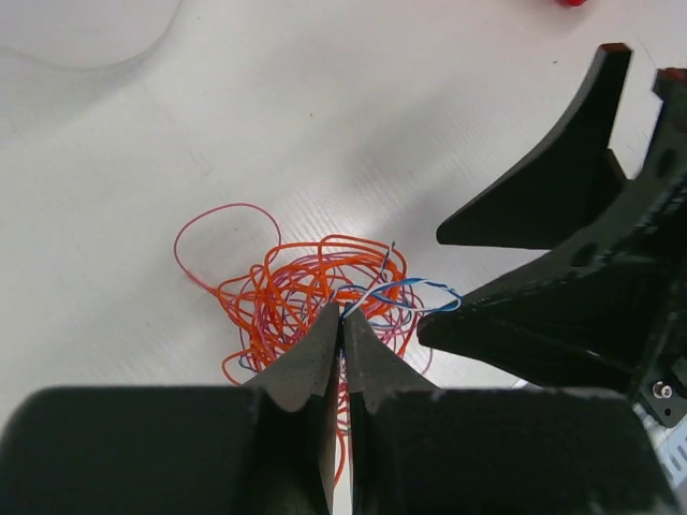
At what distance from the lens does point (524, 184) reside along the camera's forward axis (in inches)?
8.08

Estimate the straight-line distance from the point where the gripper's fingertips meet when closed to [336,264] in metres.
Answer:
0.142

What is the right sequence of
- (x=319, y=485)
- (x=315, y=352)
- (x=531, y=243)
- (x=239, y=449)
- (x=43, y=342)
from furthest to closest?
(x=43, y=342)
(x=531, y=243)
(x=315, y=352)
(x=319, y=485)
(x=239, y=449)

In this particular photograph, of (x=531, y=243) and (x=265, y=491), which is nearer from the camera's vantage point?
(x=265, y=491)

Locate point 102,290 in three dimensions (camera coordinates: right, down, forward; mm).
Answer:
(-148, 15, 277)

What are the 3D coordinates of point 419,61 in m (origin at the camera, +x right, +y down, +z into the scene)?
(0.068, -0.158, 0.319)

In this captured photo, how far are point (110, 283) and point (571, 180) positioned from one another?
0.276 metres

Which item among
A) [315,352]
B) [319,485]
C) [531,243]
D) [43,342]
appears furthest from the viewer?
[43,342]

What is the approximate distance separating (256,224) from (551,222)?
18.4 cm

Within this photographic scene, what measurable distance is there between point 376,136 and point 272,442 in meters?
0.291

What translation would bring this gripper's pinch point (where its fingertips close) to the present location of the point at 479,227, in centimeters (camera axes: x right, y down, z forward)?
(8.3, -3.9, 8.0)

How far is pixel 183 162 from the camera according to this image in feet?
0.944

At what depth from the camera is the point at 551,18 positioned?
342mm

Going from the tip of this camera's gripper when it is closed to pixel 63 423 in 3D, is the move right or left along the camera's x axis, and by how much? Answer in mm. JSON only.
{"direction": "left", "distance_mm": 19}

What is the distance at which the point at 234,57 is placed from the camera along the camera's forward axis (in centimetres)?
29.6

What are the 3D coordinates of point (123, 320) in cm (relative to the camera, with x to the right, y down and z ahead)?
(-13.5, 3.4, 27.8)

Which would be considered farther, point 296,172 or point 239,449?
point 296,172

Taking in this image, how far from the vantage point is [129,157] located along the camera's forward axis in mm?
283

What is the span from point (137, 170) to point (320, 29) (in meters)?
0.166

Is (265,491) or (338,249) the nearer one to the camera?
(265,491)

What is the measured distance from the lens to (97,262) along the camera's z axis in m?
0.277

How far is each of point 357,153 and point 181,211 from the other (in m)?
0.130

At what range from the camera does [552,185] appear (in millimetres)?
200

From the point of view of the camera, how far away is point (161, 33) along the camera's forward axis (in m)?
0.284

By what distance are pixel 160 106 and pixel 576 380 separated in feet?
0.947

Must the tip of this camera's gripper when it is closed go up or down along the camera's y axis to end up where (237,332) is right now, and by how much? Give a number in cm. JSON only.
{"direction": "down", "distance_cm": 2.7}

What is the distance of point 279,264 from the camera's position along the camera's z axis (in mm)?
293
